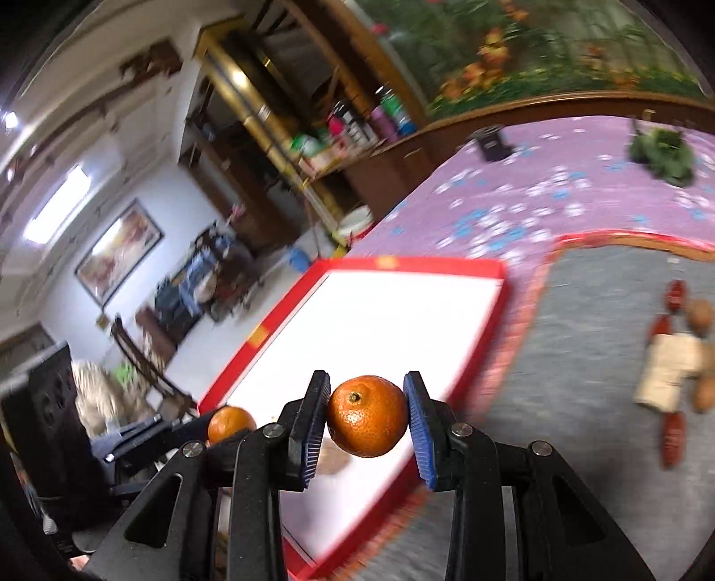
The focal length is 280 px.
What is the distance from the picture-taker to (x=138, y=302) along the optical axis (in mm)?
3579

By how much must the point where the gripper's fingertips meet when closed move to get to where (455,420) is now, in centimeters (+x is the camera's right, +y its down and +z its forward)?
(2.9, 0.1, -4.6)

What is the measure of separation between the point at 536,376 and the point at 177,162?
5.69 m

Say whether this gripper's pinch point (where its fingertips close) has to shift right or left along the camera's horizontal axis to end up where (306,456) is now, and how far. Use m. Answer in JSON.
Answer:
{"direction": "left", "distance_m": 0.018}

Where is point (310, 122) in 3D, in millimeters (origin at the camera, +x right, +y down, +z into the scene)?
(-444, -1528, 1861)

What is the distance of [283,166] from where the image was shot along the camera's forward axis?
205.9 cm

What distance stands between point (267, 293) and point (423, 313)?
2874 mm

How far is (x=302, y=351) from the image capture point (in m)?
0.29

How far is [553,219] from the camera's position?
23.9cm

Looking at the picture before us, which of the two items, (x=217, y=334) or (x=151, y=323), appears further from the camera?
(x=151, y=323)

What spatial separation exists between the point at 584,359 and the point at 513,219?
20.5 centimetres

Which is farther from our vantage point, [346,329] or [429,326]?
[346,329]

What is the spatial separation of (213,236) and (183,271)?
1784 millimetres

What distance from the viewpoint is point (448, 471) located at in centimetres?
6.4

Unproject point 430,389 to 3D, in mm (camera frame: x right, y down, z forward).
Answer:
(46, 56, 181)

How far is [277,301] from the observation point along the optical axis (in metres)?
2.59

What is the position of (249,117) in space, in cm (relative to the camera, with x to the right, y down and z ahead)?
(-98.4, -162.8, 178.3)

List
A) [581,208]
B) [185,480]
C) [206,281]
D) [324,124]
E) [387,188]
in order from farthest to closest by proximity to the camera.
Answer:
[206,281] → [324,124] → [387,188] → [581,208] → [185,480]

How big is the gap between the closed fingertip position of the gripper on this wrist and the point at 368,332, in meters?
0.13

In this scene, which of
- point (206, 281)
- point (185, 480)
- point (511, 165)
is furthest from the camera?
point (206, 281)

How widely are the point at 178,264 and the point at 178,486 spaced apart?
16.865 ft

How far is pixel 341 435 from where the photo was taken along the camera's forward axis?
9.5cm

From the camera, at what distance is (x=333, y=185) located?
2.09 meters

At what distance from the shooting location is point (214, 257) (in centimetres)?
267.9

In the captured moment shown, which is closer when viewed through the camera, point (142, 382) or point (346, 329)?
point (346, 329)

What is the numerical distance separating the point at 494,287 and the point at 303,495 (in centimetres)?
22.3

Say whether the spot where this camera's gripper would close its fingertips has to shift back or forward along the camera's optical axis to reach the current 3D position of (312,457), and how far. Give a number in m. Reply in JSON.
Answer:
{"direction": "back", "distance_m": 0.054}
